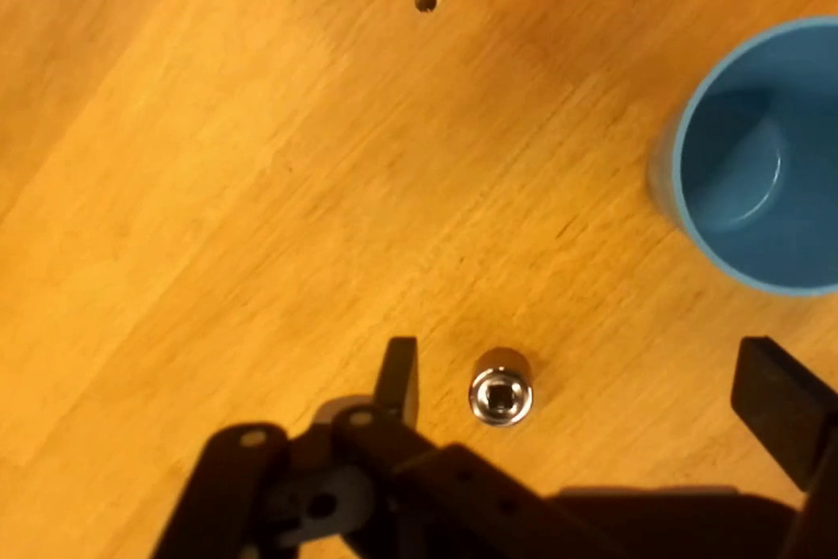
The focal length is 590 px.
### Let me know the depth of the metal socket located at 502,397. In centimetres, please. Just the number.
24.5

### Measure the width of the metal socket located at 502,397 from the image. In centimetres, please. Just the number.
2.6

